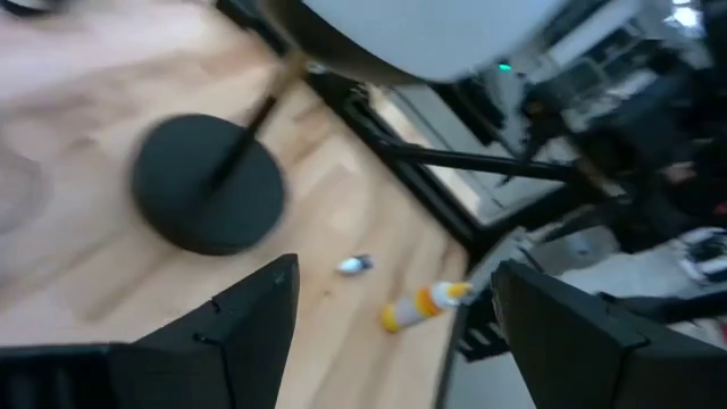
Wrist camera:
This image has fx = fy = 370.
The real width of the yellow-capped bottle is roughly 32mm.
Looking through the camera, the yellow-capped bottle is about 391mm away.
